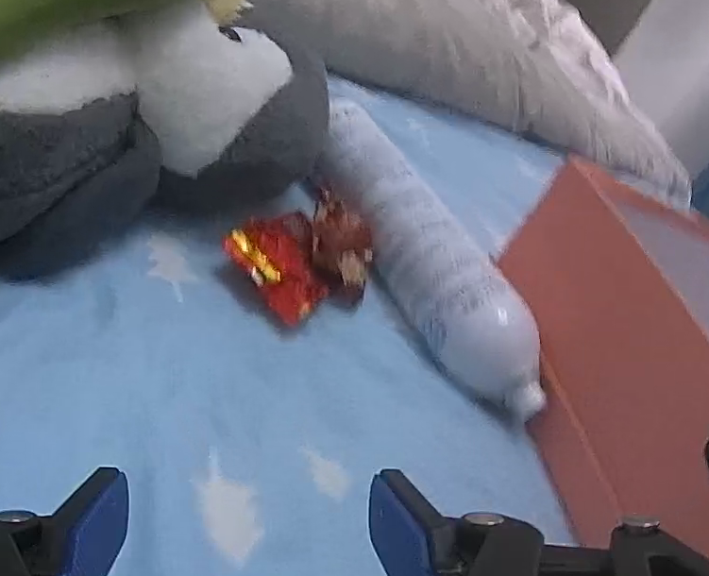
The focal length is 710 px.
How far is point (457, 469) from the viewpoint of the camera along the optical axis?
0.342 meters

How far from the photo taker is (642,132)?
997mm

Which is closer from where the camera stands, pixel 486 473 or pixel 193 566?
pixel 193 566

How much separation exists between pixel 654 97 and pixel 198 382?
2.131 meters

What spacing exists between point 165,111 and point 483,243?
28.9 centimetres

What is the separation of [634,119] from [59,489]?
3.468ft

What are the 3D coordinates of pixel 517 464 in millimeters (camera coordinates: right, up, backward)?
(90, -93, -369)

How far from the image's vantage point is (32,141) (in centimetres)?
25.4

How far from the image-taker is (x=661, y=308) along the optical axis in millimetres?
338

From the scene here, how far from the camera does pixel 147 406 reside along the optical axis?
0.900 feet

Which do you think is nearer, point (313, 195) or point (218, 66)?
point (218, 66)

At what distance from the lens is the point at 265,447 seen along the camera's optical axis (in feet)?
0.958

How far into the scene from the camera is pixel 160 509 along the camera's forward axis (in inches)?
9.52

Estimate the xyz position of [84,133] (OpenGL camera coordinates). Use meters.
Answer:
(-0.112, 0.066, -0.278)

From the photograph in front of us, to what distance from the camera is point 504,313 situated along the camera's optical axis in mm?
379

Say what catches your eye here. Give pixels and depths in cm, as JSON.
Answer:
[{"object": "white bottle", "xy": [432, 266], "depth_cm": 39.5}, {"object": "red wrapper", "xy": [281, 276], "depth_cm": 34.9}, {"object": "penguin", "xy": [64, 144], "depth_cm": 26.8}, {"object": "blue sheet", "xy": [159, 370], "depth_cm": 29.1}]

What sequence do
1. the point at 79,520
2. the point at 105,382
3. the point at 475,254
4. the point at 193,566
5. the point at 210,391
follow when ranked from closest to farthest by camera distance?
1. the point at 79,520
2. the point at 193,566
3. the point at 105,382
4. the point at 210,391
5. the point at 475,254

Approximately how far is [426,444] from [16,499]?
0.655 ft
